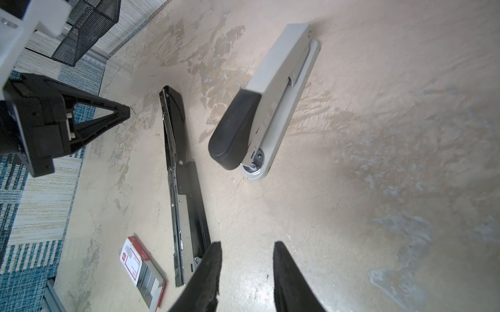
To stretch a string straight from the camera to one object, which needs the shorter string, the grey stapler or the grey staple strips?
[A] the grey staple strips
[B] the grey stapler
B
If the arm swaps the places of the grey stapler and the grey staple strips, which way does the grey staple strips travel in the image, left or right?
[A] left
[B] right
B
Which is safer from a crop that removes the top part of the photo, the grey stapler or the grey staple strips?
[A] the grey staple strips
[B] the grey stapler
A
Measured horizontally, which is nearer the left border of the photo: the grey stapler or the grey staple strips?
[A] the grey stapler
[B] the grey staple strips
B
If a ripple spread out evenly in all directions from the camera, which object would it pass first, the grey staple strips or the grey stapler?
[A] the grey stapler
[B] the grey staple strips
A
